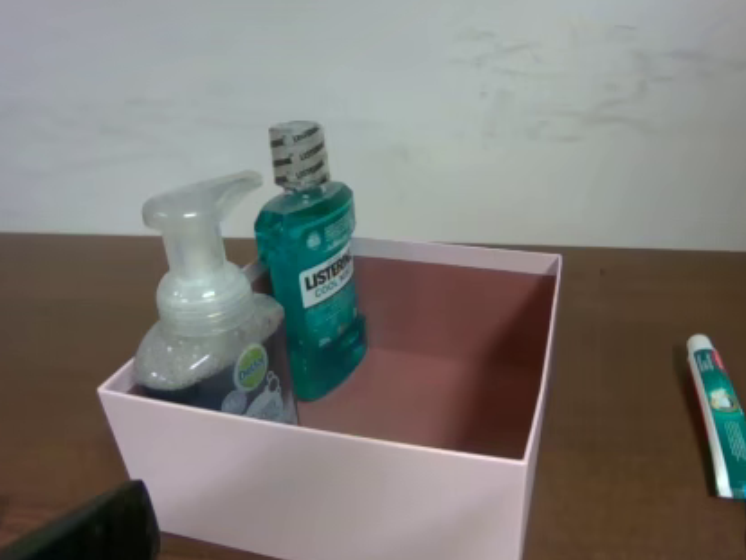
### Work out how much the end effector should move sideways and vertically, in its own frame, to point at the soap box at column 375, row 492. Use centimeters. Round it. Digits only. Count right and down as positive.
-3, 10

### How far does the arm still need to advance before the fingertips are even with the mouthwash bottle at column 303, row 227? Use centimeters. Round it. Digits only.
25

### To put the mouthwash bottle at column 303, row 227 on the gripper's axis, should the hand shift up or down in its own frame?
down

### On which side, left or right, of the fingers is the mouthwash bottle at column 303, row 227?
left

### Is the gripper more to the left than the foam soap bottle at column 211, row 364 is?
No

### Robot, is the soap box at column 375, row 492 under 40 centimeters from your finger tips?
Yes

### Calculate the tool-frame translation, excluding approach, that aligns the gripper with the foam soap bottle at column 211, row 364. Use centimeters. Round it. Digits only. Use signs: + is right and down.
-10, 7

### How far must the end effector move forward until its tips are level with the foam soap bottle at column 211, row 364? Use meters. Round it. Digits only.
0.16

